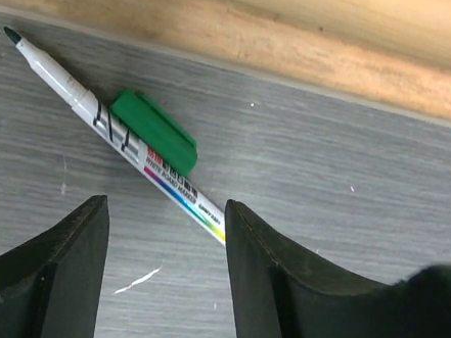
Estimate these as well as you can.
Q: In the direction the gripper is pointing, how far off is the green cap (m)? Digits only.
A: 0.033
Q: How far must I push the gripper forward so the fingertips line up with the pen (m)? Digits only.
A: 0.029
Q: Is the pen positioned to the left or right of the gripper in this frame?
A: left
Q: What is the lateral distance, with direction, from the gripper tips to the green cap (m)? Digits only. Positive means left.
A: 0.012
